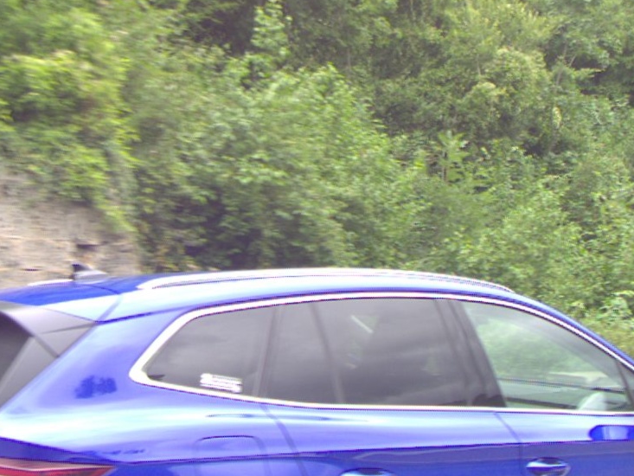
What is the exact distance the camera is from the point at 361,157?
43.3ft

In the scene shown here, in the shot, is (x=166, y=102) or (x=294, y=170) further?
(x=294, y=170)

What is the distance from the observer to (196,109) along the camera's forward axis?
10.9 m

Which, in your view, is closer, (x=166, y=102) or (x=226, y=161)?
(x=166, y=102)

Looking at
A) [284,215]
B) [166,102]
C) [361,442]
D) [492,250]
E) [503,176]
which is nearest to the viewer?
[361,442]

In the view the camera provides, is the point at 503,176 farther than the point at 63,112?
Yes

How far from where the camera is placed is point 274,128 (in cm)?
1065

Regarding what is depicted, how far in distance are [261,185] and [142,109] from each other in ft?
7.67

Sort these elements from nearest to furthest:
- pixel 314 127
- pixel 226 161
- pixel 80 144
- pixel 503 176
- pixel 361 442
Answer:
pixel 361 442, pixel 80 144, pixel 226 161, pixel 314 127, pixel 503 176

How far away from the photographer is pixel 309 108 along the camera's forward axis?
1337 cm

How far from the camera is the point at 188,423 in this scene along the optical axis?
7.82ft

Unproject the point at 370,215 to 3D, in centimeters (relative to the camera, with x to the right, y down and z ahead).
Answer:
(74, -31, 1309)

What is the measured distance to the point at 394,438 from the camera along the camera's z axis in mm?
2959

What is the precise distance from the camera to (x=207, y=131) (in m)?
10.7

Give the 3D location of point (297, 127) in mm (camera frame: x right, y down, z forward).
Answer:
(-324, -1517, 12642)

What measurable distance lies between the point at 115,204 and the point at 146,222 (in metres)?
1.60

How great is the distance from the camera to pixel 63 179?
23.6ft

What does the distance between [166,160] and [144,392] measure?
22.5ft

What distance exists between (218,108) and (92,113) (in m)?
2.97

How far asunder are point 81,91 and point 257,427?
596cm

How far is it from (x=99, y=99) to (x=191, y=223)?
101 inches

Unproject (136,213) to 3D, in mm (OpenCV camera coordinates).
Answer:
(-1910, -261, 8908)

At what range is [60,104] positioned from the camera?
7.82 m
